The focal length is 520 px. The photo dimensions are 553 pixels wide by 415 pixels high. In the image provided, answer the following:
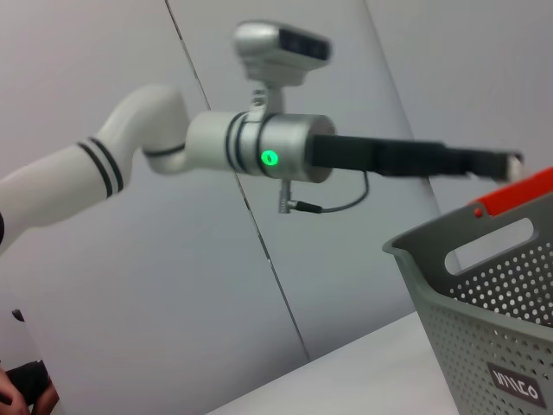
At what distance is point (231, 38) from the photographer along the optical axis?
84.8 cm

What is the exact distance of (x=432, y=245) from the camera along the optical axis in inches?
21.31

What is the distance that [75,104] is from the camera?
836 millimetres

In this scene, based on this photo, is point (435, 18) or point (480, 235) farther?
point (435, 18)

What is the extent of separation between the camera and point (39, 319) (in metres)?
0.861

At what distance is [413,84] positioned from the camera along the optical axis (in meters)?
0.829

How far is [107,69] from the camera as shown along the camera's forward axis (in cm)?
83.6

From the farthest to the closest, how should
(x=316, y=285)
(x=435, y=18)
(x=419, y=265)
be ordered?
(x=316, y=285) → (x=435, y=18) → (x=419, y=265)

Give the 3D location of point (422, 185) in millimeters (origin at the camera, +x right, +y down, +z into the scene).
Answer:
(236, -40, 884)

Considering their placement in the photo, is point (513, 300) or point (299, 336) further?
point (299, 336)

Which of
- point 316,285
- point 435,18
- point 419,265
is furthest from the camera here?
point 316,285

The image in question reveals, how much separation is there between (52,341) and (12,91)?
0.405m

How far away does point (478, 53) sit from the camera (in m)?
0.691

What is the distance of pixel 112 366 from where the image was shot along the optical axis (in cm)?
87.4

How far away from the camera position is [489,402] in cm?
41.6

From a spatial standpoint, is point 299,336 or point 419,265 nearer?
point 419,265

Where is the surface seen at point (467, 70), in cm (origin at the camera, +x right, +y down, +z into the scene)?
(25.2, -18.8, 71.7)

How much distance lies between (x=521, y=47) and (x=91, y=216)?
0.663 meters

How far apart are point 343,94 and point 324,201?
17.8 cm

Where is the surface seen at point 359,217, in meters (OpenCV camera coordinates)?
(0.131, 0.014, 0.883)

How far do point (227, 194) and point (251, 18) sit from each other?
28.6 centimetres

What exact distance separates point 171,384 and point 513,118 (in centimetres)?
66.3

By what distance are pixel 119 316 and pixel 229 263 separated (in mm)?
199
